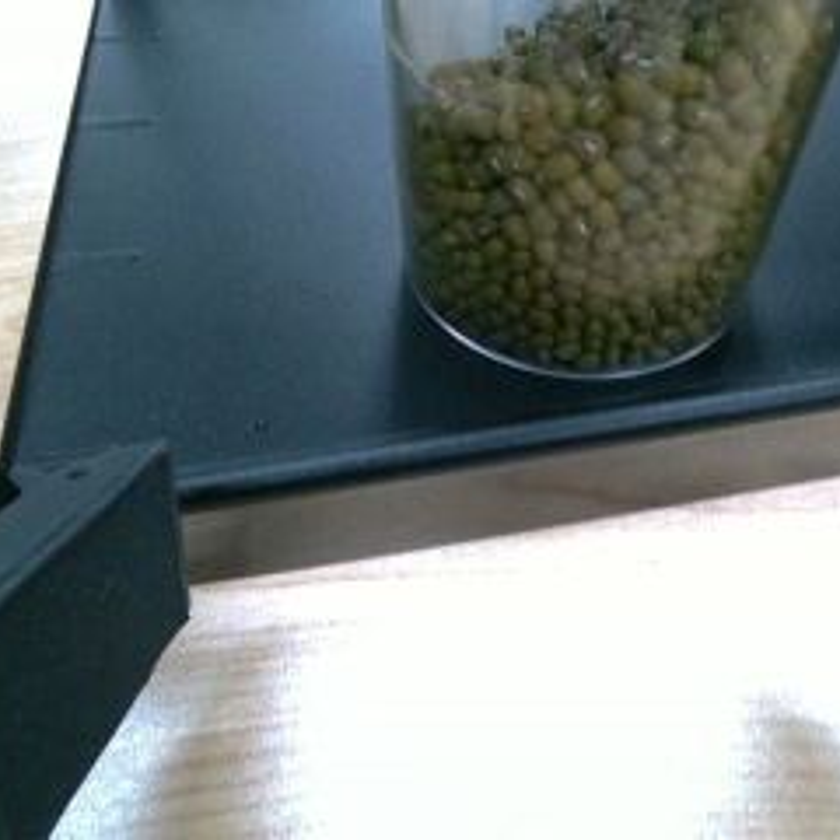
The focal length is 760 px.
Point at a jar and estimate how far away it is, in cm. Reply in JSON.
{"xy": [603, 117], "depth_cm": 9.4}
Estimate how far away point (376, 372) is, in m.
0.128
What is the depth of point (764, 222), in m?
0.121
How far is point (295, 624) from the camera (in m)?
0.115
